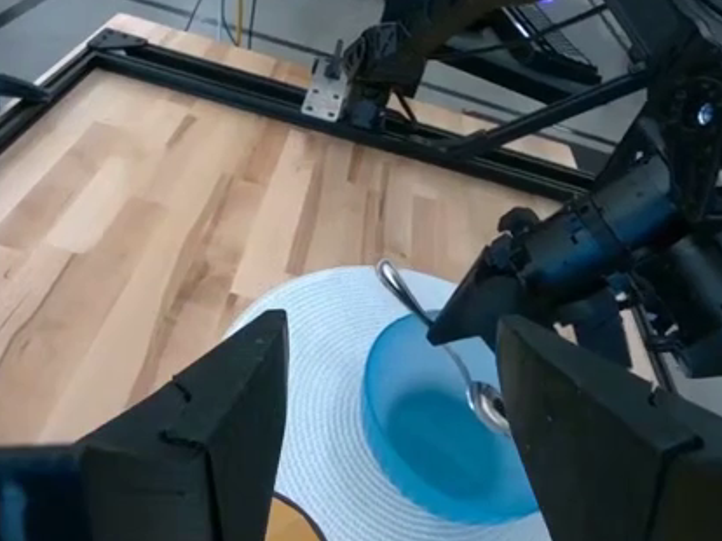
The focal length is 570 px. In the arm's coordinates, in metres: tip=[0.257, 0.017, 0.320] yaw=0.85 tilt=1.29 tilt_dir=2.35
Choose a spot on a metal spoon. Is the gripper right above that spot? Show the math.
Metal spoon: pixel (482, 400)
Going straight down, the gripper lands: below the picture
Offset right in the picture: about 0.160 m
Offset up in the picture: about 0.202 m
Picture right, in the arm's axes = (cos(yaw), sin(yaw)) = (cos(0.85), sin(0.85)) = (0.660, 0.751)
Picture up, in the arm's axes = (-sin(yaw), cos(yaw)) = (-0.751, 0.660)
Move = offset right * picture right + offset up * picture up = 0.160 * (0.660, 0.751) + 0.202 * (-0.751, 0.660) = (-0.046, 0.253) m
New position = tip + move = (0.257, 0.017) + (-0.046, 0.253) = (0.211, 0.270) m
Distance to move = sqrt((-0.046)^2 + 0.253^2) = 0.257 m
Lined up (within 0.02 m)? 0.257 >= 0.02, so no
